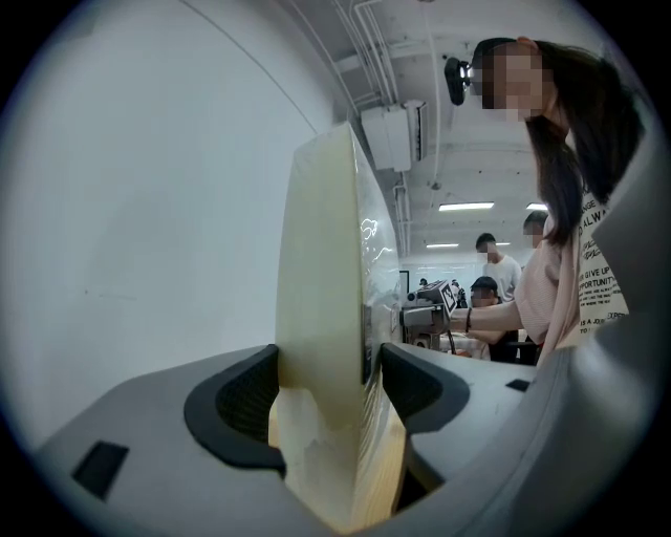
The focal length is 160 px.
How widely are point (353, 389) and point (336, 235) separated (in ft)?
0.274

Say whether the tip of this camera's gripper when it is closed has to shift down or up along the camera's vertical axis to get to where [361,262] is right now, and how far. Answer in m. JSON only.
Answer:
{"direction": "up", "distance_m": 0.056}

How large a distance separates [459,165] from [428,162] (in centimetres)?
76.5

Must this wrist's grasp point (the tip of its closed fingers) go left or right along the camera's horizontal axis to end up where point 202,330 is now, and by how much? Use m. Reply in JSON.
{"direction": "left", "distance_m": 0.396}

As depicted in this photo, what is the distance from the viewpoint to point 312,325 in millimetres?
82

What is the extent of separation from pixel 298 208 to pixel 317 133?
120.3 cm

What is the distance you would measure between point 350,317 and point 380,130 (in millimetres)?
2109

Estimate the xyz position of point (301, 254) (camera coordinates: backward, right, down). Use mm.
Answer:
(-94, -20, -8)

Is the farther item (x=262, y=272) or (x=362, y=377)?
(x=262, y=272)

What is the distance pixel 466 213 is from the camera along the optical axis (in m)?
3.865

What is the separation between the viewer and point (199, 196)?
35.2 centimetres

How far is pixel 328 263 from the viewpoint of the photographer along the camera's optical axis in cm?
8.7

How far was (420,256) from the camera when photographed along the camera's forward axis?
5.491 meters

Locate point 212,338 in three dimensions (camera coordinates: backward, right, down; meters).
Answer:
(-0.393, -0.378, 0.218)

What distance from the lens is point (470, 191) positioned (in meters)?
2.887

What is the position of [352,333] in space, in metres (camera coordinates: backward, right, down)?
(-0.075, 0.009, 0.032)

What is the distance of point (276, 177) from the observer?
2.058 feet

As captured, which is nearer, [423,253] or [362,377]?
[362,377]

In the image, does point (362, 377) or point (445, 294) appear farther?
point (445, 294)

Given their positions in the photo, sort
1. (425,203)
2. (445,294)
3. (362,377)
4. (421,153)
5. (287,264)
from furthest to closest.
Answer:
(425,203)
(421,153)
(445,294)
(287,264)
(362,377)

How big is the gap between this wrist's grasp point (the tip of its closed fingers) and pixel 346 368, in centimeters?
3.8

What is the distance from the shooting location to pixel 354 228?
0.282ft

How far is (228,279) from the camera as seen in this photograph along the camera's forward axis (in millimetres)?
456

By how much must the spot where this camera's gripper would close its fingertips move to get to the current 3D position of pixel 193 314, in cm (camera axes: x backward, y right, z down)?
(-23.8, -40.5, 7.7)

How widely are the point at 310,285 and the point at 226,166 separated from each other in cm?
59.0

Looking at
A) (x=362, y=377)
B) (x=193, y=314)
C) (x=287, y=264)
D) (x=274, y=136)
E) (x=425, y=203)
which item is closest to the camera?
(x=362, y=377)

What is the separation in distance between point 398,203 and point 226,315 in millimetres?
3171
